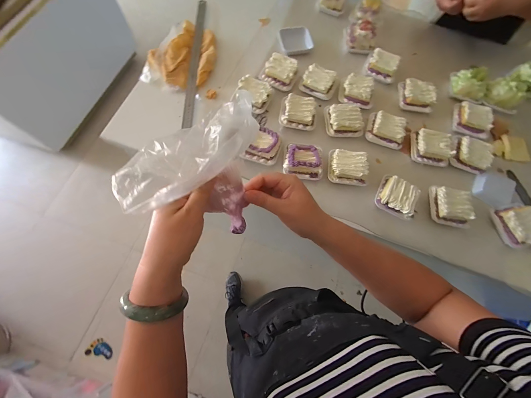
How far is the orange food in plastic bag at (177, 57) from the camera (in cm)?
69.4
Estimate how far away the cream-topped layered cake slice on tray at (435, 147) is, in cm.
61.6
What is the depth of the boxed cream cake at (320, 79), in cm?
66.9
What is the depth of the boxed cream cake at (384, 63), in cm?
70.6
